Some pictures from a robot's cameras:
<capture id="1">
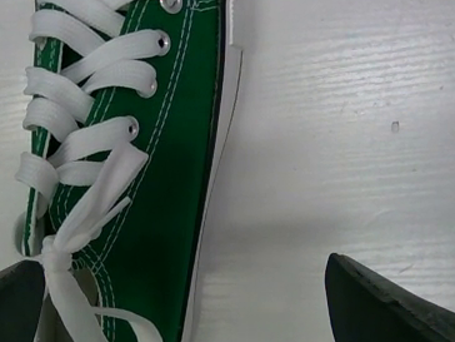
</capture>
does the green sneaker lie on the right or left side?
left

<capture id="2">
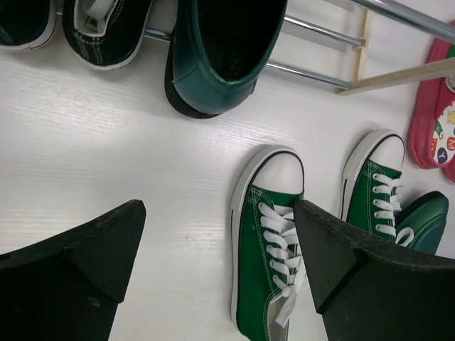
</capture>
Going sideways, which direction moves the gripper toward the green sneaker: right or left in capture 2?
right

